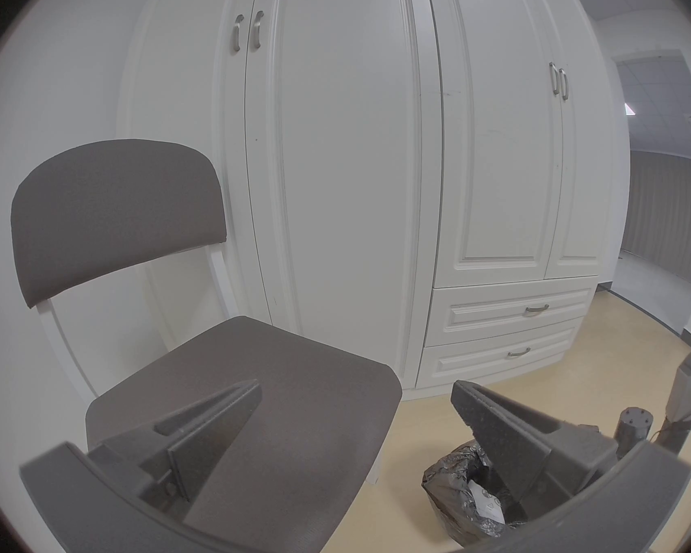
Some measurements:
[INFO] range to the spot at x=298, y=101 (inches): 13
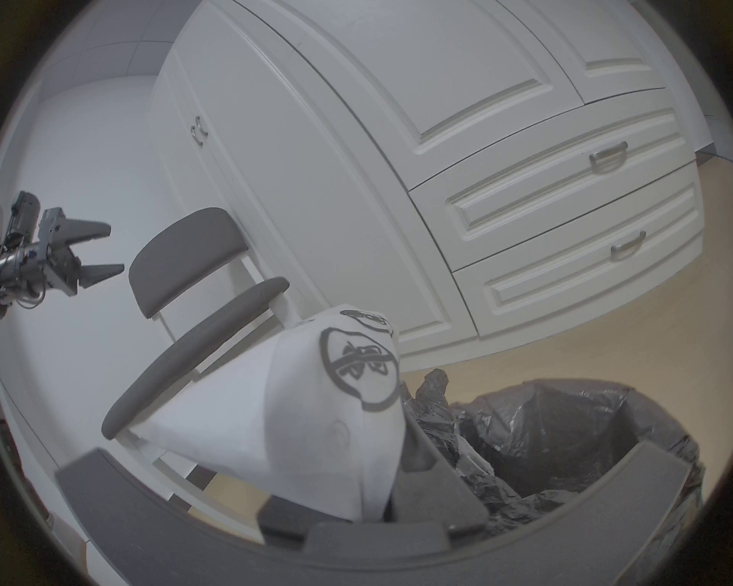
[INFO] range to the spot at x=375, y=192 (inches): 14
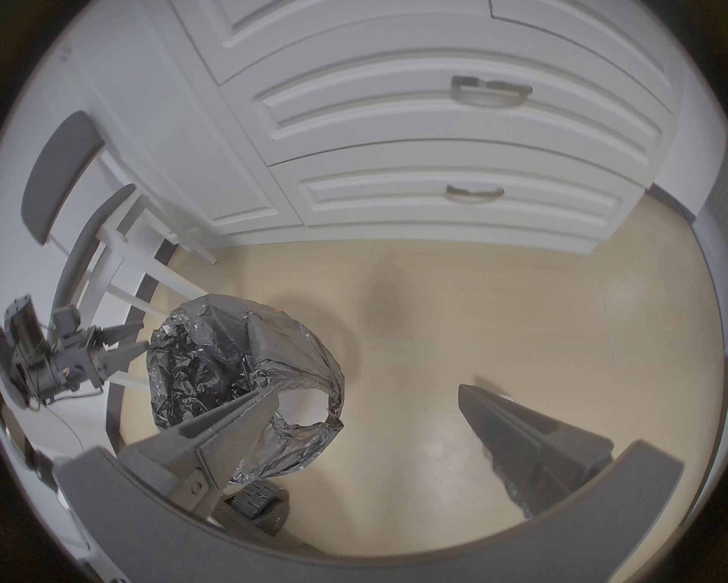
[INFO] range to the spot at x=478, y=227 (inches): 16
